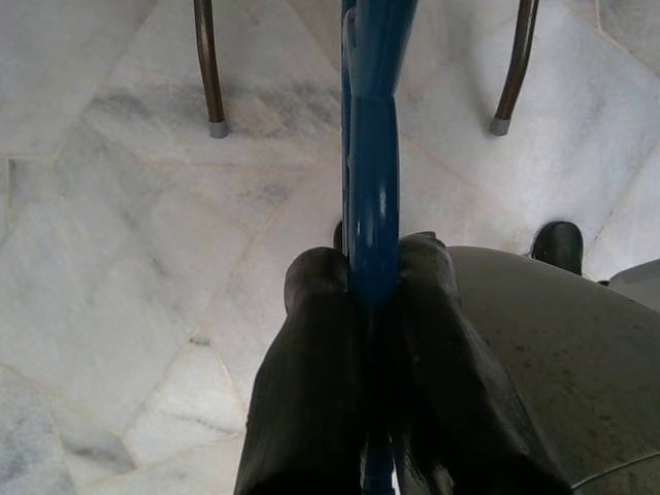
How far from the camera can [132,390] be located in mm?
626

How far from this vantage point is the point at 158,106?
0.579 meters

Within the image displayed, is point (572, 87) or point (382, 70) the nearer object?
point (382, 70)

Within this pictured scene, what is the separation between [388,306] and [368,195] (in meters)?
0.020

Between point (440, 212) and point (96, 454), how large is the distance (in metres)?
0.649

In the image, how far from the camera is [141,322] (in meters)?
0.613

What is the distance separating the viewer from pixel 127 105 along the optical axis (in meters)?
0.581

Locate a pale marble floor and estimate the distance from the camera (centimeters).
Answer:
(113, 268), 60.7 centimeters

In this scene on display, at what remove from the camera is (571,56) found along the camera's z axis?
1.852ft

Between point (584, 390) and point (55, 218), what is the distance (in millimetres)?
691

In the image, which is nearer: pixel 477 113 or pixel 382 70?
pixel 382 70

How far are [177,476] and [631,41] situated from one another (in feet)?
3.024

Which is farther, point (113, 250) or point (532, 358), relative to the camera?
point (113, 250)

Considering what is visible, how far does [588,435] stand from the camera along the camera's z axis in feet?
0.319

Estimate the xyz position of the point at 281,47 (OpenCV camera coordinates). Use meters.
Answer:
(-0.069, -0.280, 0.567)

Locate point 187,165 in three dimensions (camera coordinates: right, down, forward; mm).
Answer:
(-205, -120, 587)

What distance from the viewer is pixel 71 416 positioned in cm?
63.8

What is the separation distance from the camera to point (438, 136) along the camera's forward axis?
22.67 inches

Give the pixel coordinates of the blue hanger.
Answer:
[374,155]
